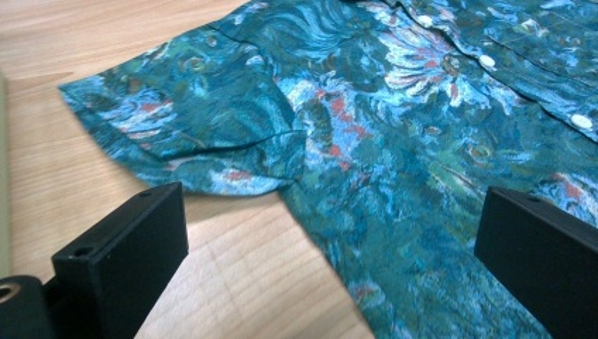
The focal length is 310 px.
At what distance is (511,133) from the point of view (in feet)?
0.66

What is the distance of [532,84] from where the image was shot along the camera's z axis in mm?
232

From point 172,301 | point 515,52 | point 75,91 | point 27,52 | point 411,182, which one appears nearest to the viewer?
point 172,301

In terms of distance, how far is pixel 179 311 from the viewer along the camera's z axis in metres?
0.13

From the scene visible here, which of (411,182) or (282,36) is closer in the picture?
(411,182)

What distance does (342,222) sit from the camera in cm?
15.2

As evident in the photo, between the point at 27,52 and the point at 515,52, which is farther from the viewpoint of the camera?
the point at 515,52

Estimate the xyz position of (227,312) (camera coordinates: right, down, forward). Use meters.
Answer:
(-0.030, 0.060, 0.128)

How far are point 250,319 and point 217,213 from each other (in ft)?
0.17

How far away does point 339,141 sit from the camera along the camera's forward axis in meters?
0.18

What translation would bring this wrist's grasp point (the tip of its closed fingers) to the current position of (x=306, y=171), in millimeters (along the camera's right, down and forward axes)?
(-5, -6, 54)

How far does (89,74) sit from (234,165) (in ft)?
0.44

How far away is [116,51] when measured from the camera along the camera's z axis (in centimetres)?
22.6

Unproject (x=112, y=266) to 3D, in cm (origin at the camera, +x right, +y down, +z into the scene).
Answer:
(-3.7, 1.9, 6.0)

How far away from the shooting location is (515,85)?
0.755ft

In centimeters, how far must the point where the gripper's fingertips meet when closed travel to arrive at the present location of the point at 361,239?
4.8

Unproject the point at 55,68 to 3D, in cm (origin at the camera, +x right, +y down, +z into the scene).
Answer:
(-16.8, -7.0, 20.9)

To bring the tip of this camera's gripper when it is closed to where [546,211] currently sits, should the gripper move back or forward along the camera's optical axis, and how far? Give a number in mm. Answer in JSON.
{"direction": "back", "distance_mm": 38}

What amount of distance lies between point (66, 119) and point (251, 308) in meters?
0.16

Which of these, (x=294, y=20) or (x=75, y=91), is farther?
(x=294, y=20)

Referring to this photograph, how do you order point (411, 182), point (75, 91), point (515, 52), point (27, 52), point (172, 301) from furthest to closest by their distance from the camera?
1. point (515, 52)
2. point (27, 52)
3. point (75, 91)
4. point (411, 182)
5. point (172, 301)

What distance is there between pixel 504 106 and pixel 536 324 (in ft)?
0.48

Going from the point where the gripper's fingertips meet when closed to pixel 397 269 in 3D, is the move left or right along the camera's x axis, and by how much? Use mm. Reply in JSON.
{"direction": "right", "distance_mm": 36}

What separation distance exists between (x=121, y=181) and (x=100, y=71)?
0.328 ft

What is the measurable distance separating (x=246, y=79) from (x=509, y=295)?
0.610ft

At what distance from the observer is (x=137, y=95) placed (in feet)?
0.66

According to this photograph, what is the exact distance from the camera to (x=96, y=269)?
0.06 m
